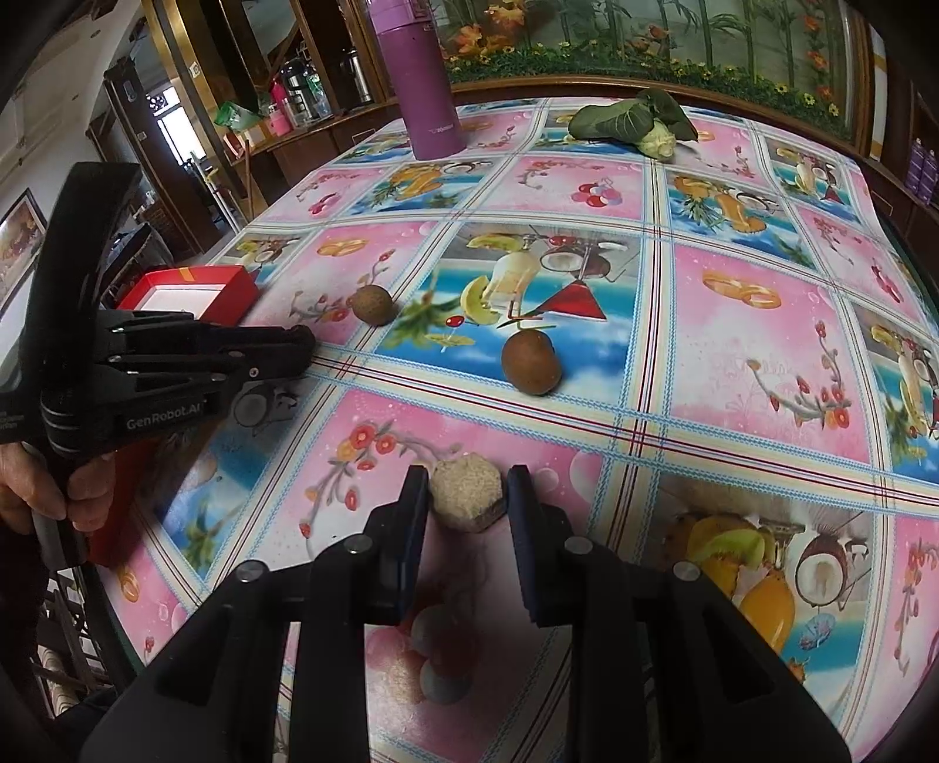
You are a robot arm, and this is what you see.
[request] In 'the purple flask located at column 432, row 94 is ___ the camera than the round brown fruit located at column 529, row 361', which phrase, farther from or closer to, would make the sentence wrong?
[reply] closer to
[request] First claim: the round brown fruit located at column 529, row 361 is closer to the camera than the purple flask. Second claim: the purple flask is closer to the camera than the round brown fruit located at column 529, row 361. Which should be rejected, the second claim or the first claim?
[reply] the second claim
